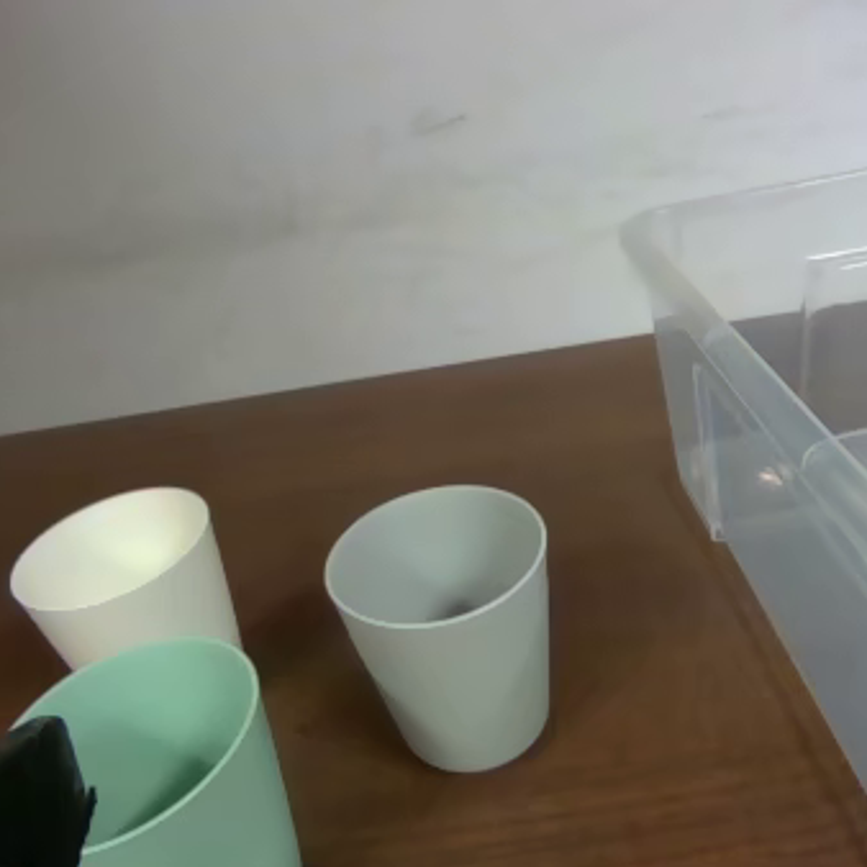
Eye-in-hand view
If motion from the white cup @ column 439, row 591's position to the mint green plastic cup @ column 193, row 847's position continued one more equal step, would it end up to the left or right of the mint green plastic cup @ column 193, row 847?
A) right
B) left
B
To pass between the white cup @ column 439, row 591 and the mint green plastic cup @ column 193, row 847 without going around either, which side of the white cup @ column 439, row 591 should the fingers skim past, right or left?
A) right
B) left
B
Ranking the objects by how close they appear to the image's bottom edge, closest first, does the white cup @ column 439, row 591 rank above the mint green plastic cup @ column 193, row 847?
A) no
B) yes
A
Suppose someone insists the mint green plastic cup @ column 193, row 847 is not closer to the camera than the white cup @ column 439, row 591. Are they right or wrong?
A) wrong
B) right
A
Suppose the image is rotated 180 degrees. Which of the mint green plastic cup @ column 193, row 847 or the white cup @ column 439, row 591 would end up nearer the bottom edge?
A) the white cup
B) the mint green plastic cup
A
